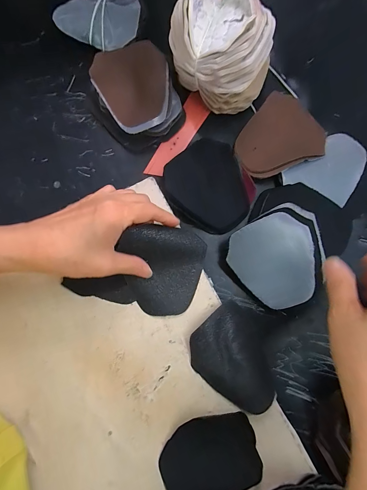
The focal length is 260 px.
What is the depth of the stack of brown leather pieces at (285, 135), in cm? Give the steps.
Edges: (247, 173), (309, 112)
Real size ~ 10.8 cm
Apparent size = sqrt((309 - 247)**2 + (173 - 112)**2) = 87 px
Distance = focal length * real size / apparent size = 260 * 10.8 / 87 = 32.3 cm
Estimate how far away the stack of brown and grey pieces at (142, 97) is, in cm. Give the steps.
Edges: (116, 49), (151, 148)
Real size ~ 12.9 cm
Apparent size = sqrt((151 - 116)**2 + (148 - 49)**2) = 105 px
Distance = focal length * real size / apparent size = 260 * 12.9 / 105 = 31.9 cm
